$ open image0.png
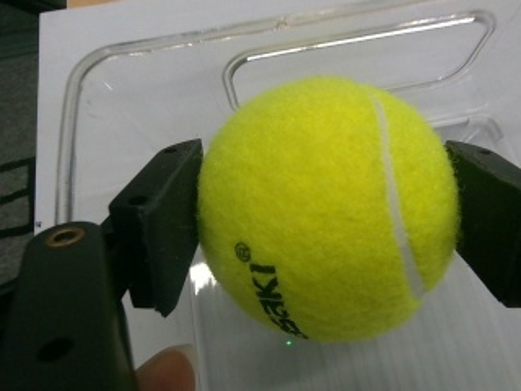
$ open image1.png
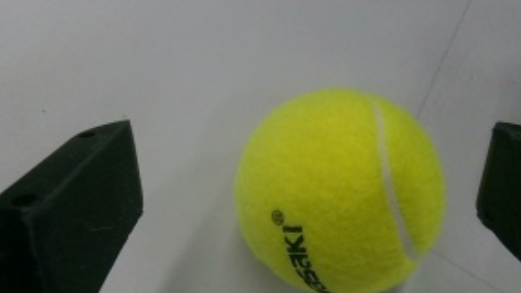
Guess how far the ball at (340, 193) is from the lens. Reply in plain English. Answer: Seen from the camera, the ball at (340, 193) lies at a depth of 10.0 cm.
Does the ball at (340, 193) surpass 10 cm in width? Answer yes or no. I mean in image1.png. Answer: no
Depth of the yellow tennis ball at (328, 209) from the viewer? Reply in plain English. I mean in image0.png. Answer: Along the camera's viewing axis, the yellow tennis ball at (328, 209) is 7.3 cm out.
